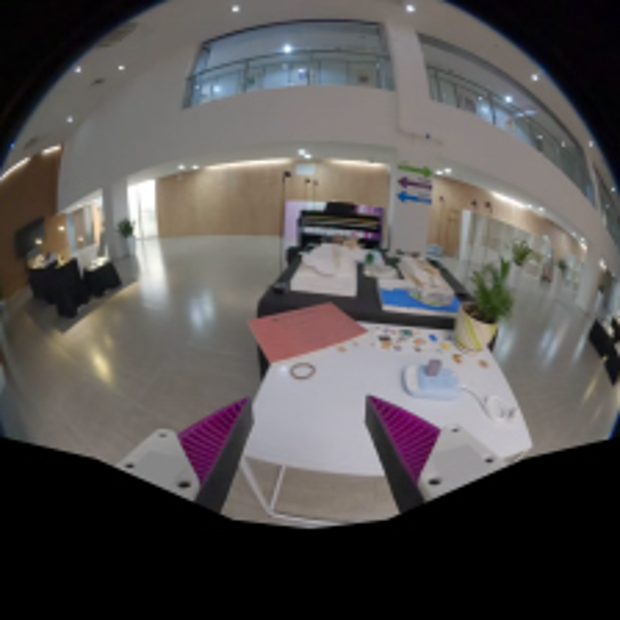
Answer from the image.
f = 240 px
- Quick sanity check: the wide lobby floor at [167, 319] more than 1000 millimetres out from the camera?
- yes
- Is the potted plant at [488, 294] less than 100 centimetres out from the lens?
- yes
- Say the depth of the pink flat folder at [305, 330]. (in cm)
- 87.0 centimetres
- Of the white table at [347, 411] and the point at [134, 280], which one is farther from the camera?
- the point at [134, 280]
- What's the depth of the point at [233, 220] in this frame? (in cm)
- 589.8 centimetres
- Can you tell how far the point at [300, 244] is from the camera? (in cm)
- 393.1 centimetres
